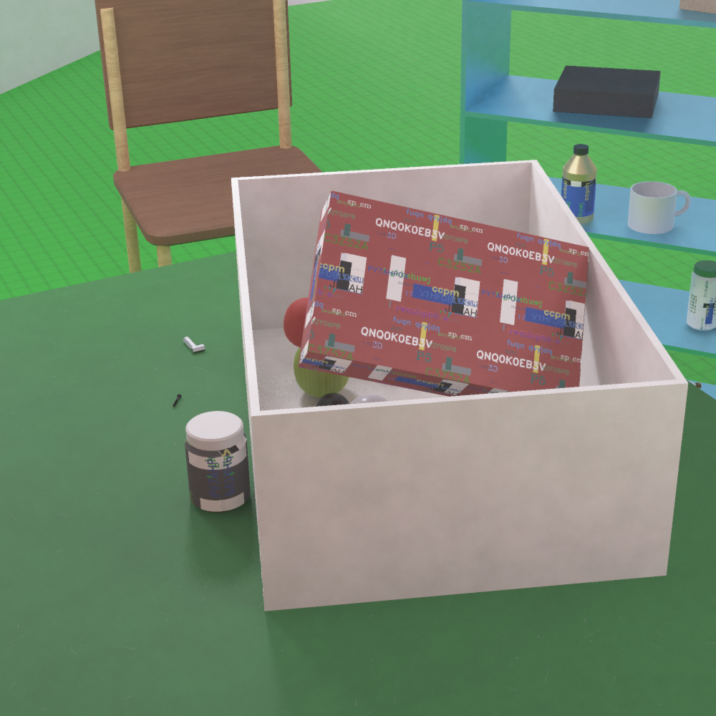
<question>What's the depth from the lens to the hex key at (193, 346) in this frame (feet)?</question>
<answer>5.7 feet, roughly.</answer>
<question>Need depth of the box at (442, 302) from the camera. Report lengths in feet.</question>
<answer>It's 4.6 feet away.</answer>
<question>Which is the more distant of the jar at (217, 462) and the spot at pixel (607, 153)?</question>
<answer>The spot at pixel (607, 153), by depth.</answer>
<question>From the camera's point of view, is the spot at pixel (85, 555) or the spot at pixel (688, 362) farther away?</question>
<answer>It's the spot at pixel (688, 362).</answer>
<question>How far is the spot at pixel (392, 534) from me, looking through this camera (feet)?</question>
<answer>4.1 feet.</answer>
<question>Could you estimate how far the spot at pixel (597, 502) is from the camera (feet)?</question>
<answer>The camera is 4.1 feet from the spot at pixel (597, 502).</answer>
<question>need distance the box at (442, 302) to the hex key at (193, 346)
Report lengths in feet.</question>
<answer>Roughly 1.5 feet in a straight line.</answer>
